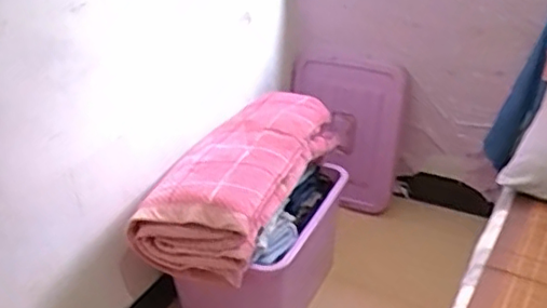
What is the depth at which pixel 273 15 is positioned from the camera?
200.6 cm

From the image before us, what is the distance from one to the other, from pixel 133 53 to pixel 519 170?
956 mm

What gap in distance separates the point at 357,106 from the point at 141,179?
2.826 feet

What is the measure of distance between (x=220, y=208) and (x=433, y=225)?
3.372ft

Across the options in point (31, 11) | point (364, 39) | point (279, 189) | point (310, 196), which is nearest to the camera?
point (31, 11)

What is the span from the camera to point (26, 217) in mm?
1352

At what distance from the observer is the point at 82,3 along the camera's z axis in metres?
1.351

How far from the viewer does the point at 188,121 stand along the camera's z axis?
174.5cm

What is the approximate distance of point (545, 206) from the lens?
5.001ft

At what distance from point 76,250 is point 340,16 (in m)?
1.163

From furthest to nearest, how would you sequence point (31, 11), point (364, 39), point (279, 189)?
point (364, 39) > point (279, 189) > point (31, 11)

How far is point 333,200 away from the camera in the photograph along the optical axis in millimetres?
1788

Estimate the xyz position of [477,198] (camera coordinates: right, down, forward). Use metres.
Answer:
(0.695, 0.151, 2.228)

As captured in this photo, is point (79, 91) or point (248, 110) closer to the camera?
point (79, 91)

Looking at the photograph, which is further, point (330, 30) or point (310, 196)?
point (330, 30)

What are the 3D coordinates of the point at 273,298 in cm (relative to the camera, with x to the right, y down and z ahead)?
(0.0, 38.4, 172.7)

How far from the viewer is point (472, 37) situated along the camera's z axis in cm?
195.3

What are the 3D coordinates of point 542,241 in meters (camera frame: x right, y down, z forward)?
(0.585, 0.190, 1.422)

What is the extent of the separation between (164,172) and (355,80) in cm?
78.7

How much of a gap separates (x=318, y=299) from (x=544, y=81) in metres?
0.880

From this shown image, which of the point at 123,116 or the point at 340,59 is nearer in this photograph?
the point at 123,116

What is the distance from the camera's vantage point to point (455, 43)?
1.982 meters

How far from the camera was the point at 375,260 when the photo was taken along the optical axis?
2.082 meters
